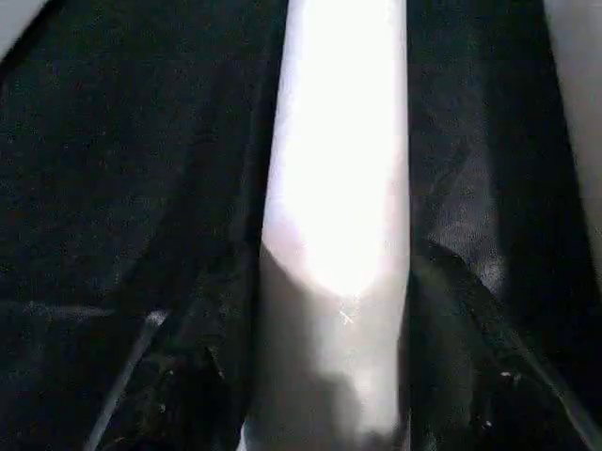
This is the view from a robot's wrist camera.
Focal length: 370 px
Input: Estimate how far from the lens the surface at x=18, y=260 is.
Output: around 11.9 cm
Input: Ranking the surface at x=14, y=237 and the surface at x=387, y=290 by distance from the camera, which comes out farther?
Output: the surface at x=14, y=237
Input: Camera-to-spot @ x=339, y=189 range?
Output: around 8.9 cm
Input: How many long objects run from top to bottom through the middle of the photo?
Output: Just one
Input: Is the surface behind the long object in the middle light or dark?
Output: The surface behind it is dark.
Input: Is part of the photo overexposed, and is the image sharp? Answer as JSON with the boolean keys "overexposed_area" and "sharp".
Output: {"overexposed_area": true, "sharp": false}
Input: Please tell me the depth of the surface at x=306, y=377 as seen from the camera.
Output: around 8.0 cm
